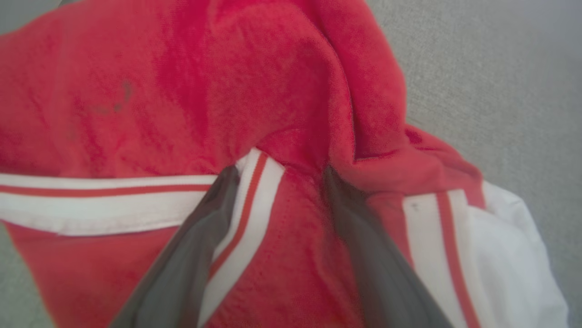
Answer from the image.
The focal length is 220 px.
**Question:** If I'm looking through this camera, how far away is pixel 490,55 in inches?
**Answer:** 5 inches

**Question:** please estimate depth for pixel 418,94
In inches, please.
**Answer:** 5 inches

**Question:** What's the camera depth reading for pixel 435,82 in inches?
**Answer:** 5 inches

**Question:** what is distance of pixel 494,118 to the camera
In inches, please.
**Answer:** 5 inches

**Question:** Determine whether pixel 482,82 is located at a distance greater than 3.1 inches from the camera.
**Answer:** yes

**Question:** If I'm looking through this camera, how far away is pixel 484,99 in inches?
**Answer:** 5 inches

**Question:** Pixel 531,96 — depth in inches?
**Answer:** 5 inches

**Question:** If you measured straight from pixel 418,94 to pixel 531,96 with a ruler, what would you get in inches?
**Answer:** 4 inches

